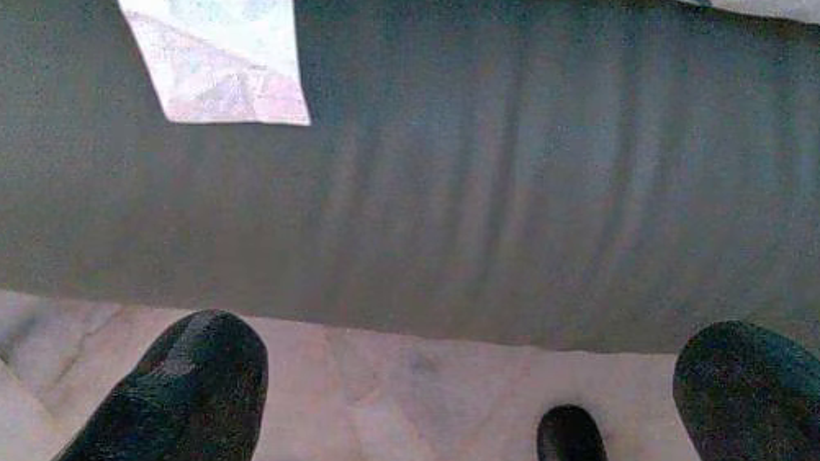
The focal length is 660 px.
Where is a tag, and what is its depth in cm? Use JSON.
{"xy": [215, 15], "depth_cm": 17.1}
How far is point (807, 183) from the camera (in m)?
0.257
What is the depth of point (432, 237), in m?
0.240
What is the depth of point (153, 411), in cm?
7.0
